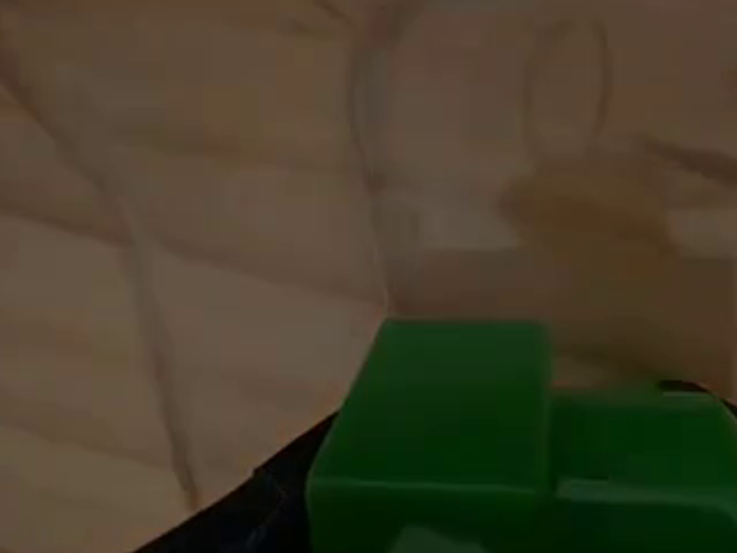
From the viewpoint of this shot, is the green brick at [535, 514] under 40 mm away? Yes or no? no
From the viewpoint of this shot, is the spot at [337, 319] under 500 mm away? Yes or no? yes
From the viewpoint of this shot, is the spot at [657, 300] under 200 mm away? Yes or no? yes
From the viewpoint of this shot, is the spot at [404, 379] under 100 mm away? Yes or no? yes
